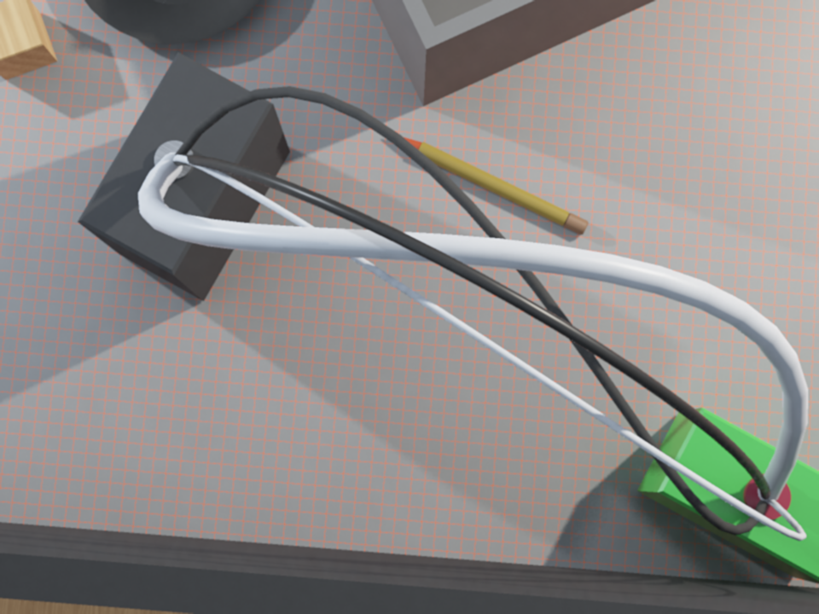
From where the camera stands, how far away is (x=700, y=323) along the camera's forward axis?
0.868 metres

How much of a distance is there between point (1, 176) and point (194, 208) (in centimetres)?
19.2

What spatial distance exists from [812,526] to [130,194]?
433 mm

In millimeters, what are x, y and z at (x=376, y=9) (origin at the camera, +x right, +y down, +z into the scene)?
(-22, -196, 892)

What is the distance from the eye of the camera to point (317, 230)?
2.019 feet

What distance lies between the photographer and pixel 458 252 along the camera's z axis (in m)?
0.600

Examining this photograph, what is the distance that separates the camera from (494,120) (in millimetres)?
884

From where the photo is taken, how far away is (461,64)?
83.0cm

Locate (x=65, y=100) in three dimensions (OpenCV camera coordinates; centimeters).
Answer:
(-22.5, -13.5, 88.5)

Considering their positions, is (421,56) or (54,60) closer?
(421,56)

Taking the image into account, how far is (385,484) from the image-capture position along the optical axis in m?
0.854

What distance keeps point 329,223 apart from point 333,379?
0.330 feet

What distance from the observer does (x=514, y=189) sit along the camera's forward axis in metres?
0.868

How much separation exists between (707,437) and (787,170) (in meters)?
0.204

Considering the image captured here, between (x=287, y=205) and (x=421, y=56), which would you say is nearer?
(x=421, y=56)

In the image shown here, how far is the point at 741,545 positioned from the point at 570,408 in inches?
5.26

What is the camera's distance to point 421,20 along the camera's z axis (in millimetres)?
768

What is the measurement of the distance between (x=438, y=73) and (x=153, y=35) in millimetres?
193

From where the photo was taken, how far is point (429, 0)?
2.923ft

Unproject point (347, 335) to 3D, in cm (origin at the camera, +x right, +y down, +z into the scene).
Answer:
(-4.0, 1.8, 86.6)
